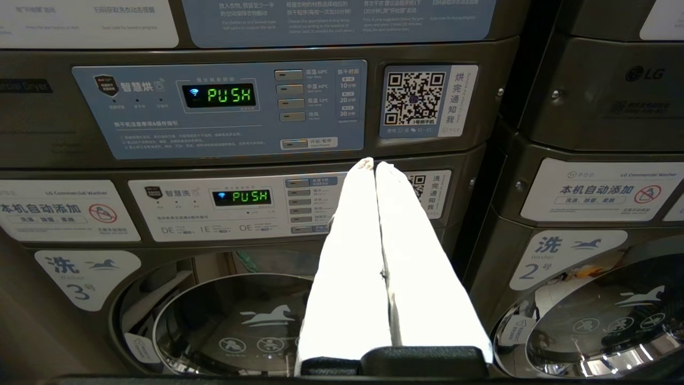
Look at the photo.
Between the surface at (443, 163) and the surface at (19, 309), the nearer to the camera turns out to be the surface at (443, 163).
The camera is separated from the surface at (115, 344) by 66.3 cm.
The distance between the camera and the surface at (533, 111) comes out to 44.4 cm.
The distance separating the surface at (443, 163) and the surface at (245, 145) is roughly 24.3 cm.
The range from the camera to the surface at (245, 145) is 39.2 cm.
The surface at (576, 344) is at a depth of 77.4 cm.
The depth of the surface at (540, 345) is 76.0 cm.
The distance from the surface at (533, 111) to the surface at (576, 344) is 61.6 cm.
